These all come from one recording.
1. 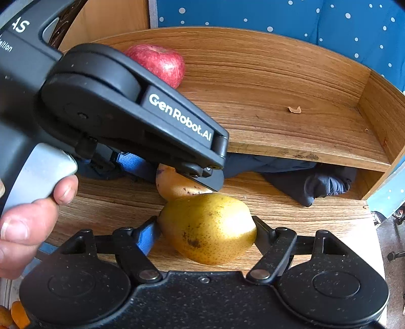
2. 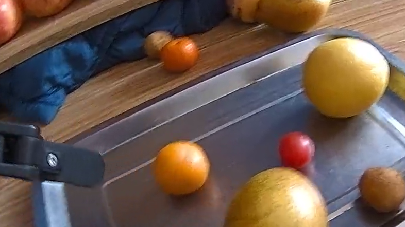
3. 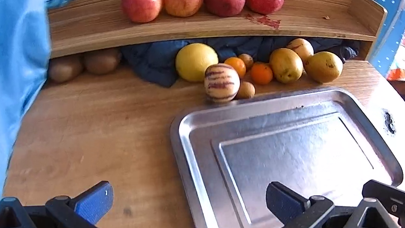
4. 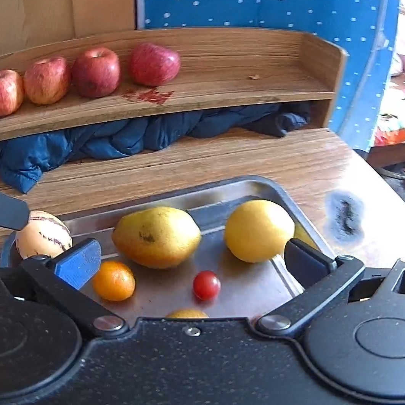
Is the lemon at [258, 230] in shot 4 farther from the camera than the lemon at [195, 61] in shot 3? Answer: No.
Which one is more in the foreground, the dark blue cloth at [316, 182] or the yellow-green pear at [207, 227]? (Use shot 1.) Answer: yellow-green pear
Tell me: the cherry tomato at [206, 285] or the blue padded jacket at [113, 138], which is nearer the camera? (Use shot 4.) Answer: cherry tomato
